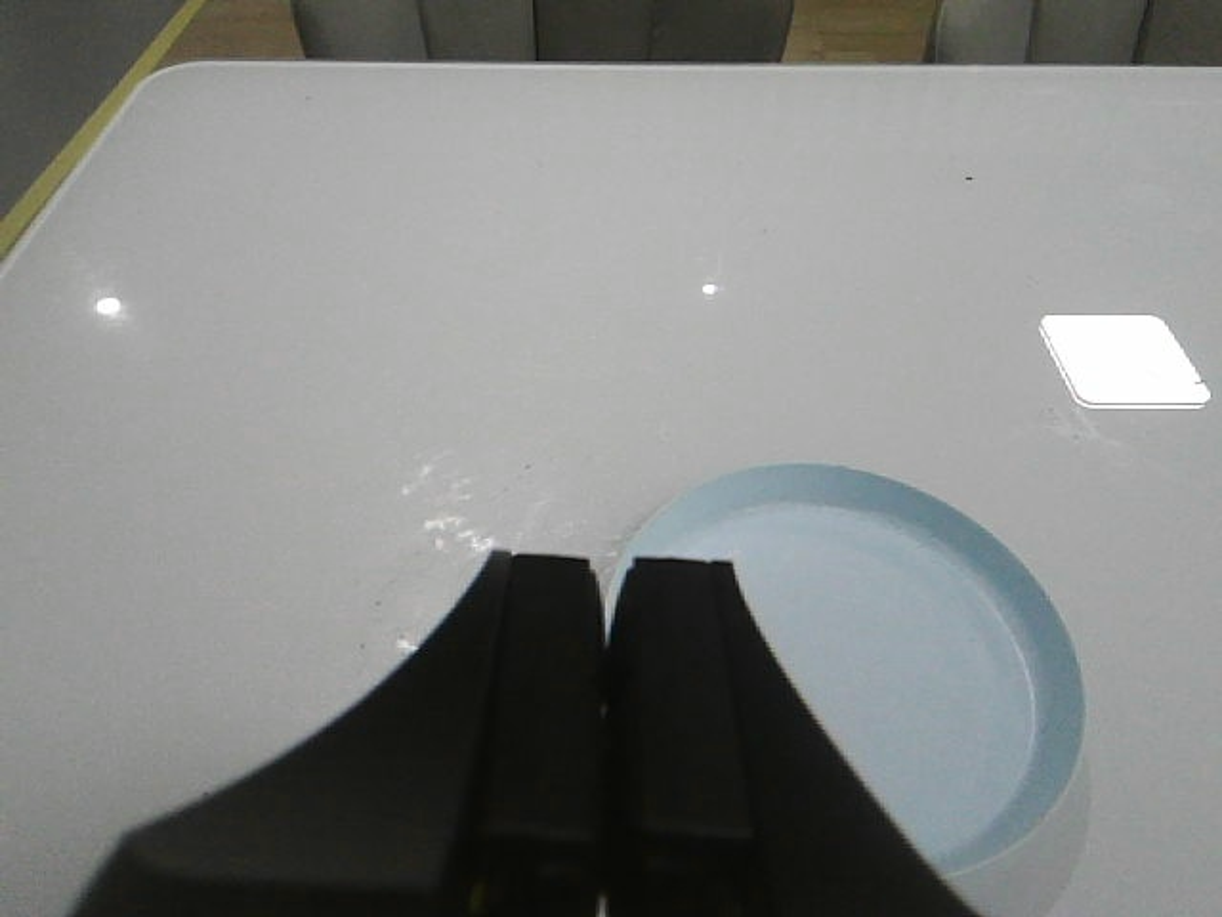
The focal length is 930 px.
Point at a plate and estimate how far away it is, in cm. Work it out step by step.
Pixel: (919, 639)
Edges: (697, 488), (1067, 784)
Size in pixels = √((1067 − 697)² + (784 − 488)²) = 474 px
Actual size ≈ 18.9 cm
Distance = focal length × actual size / size in pixels = 930 × 18.9 / 474 = 37.1 cm
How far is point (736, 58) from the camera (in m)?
0.969
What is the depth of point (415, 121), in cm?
71.3
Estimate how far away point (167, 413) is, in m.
0.484
